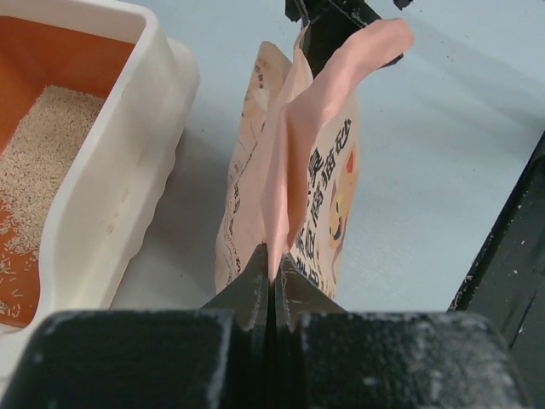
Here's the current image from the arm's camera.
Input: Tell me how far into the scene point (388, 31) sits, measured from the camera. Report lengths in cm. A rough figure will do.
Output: 13cm.
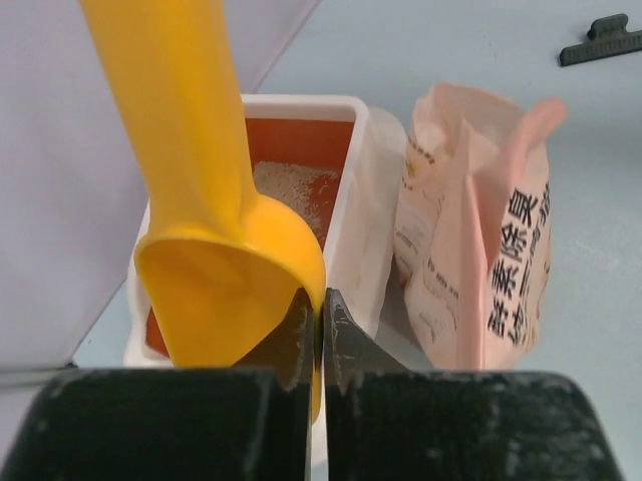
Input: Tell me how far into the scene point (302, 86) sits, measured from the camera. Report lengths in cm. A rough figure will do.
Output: 61cm.
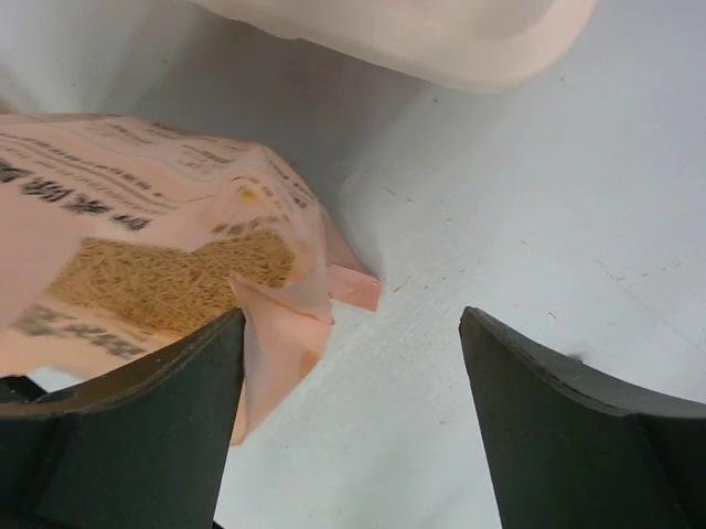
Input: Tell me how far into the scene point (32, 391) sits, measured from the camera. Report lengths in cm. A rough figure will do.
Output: 36cm.
